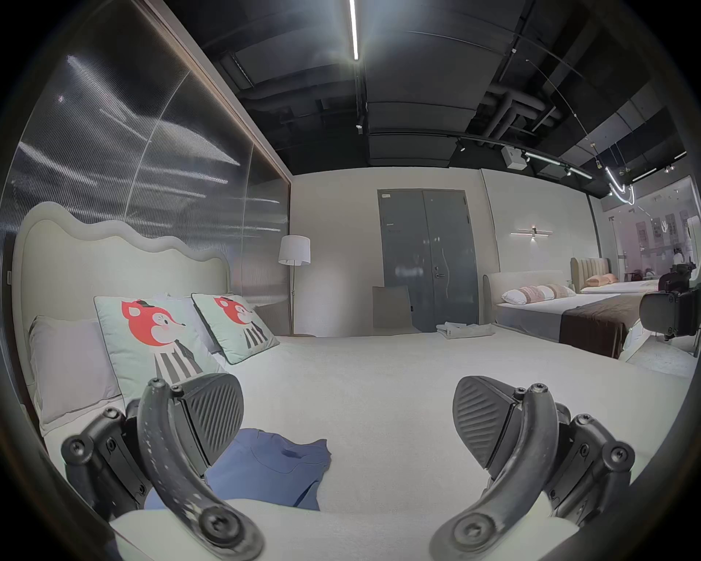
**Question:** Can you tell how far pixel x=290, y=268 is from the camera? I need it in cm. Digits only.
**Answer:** 298.2

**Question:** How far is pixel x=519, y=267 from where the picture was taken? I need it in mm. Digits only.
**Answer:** 2693

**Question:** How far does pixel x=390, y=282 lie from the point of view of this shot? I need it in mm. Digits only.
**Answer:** 2899

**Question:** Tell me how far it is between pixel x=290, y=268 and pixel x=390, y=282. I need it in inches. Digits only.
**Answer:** 57.4

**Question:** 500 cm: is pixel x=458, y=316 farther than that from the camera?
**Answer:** No.

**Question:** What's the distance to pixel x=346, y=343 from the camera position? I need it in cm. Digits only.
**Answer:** 117.4

